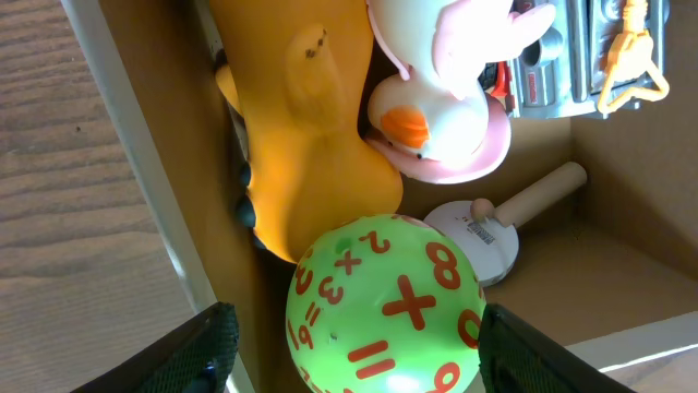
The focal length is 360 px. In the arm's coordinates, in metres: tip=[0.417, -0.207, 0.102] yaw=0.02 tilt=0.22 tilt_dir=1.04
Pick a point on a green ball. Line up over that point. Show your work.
Green ball: pixel (386, 304)
Where the gripper would land: (348, 322)
Error right in the image ≈ 0.009 m
Error up in the image ≈ 0.007 m
Image right, in the arm's axes = (cos(yaw), sin(yaw)) = (cos(0.02), sin(0.02)) = (1.000, 0.020)
Image up, in the arm's axes = (-sin(yaw), cos(yaw)) = (-0.020, 1.000)
Move = error right × image right + error up × image up = 0.009 × (1.000, 0.020) + 0.007 × (-0.020, 1.000) = (0.009, 0.007) m
New position = tip + move = (0.417, -0.207) + (0.009, 0.007) = (0.426, -0.200) m
Length of the move = √(0.009² + 0.007²) = 0.011 m
Already lined up (within 0.02 m)? 0.011 < 0.02, so yes
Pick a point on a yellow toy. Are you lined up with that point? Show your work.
Yellow toy: pixel (325, 181)
Where the gripper would land: (348, 322)
Error right in the image ≈ -0.004 m
Error up in the image ≈ 0.028 m
Image right, in the arm's axes = (cos(yaw), sin(yaw)) = (cos(0.02), sin(0.02)) = (1.000, 0.020)
Image up, in the arm's axes = (-sin(yaw), cos(yaw)) = (-0.020, 1.000)
Move = error right × image right + error up × image up = -0.004 × (1.000, 0.020) + 0.028 × (-0.020, 1.000) = (-0.005, 0.028) m
New position = tip + move = (0.417, -0.207) + (-0.005, 0.028) = (0.412, -0.179) m
Length of the move = √((-0.005)² + 0.028²) = 0.028 m
Lined up (within 0.02 m)? 0.028 ≥ 0.02, so no
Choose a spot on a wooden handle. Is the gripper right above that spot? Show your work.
Wooden handle: pixel (556, 186)
Where the gripper would land: (348, 322)
Error right in the image ≈ 0.120 m
Error up in the image ≈ 0.016 m
Image right, in the arm's axes = (cos(yaw), sin(yaw)) = (cos(0.02), sin(0.02)) = (1.000, 0.020)
Image up, in the arm's axes = (-sin(yaw), cos(yaw)) = (-0.020, 1.000)
Move = error right × image right + error up × image up = 0.120 × (1.000, 0.020) + 0.016 × (-0.020, 1.000) = (0.120, 0.018) m
New position = tip + move = (0.417, -0.207) + (0.120, 0.018) = (0.537, -0.189) m
Length of the move = √(0.120² + 0.018²) = 0.121 m
Lined up (within 0.02 m)? 0.121 ≥ 0.02, so no
